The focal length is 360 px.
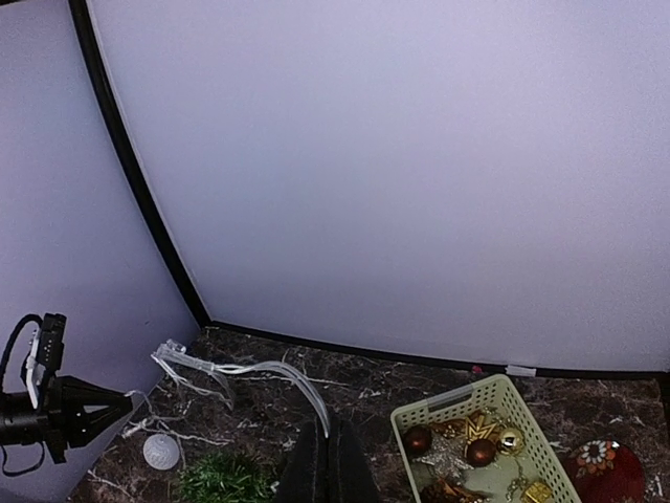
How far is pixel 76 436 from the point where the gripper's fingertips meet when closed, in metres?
0.345

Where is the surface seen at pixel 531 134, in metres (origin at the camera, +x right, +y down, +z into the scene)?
(0.279, -0.159, 0.414)

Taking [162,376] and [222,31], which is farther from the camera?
[162,376]

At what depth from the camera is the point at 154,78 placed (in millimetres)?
604

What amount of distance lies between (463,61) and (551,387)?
582 millimetres

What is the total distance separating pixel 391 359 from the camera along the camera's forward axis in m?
0.727

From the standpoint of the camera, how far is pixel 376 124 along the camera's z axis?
0.500m

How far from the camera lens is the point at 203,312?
3.197 feet

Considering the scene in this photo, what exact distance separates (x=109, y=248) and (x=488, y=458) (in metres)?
0.860

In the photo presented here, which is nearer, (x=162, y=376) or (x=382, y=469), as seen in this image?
(x=382, y=469)

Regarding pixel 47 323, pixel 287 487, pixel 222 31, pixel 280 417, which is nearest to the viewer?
pixel 287 487

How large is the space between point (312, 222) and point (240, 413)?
0.416 metres

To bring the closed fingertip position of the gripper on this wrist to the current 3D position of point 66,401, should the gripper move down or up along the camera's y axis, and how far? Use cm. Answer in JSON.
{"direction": "down", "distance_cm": 10.0}

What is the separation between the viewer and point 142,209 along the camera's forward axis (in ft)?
2.609

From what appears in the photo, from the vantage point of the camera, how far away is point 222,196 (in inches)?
27.80

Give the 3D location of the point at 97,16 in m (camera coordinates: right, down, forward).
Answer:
(-0.501, -0.519, 0.559)

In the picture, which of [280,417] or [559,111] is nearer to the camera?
[559,111]

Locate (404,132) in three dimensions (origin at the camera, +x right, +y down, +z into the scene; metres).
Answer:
(0.115, -0.173, 0.492)

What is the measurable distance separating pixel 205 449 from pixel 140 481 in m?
0.161

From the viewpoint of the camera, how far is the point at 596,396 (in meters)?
0.500

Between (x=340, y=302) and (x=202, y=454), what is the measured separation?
0.423 metres

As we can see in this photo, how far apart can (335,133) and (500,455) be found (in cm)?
58.6

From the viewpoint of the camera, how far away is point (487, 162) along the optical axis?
0.464m

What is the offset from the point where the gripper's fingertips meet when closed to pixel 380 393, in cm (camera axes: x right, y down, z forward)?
(10.7, 22.1, 56.1)

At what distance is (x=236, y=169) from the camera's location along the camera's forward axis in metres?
0.652

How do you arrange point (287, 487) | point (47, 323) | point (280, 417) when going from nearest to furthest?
1. point (287, 487)
2. point (47, 323)
3. point (280, 417)

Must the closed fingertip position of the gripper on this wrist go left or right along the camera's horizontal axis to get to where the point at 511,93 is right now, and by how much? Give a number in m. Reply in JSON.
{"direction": "right", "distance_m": 0.244}
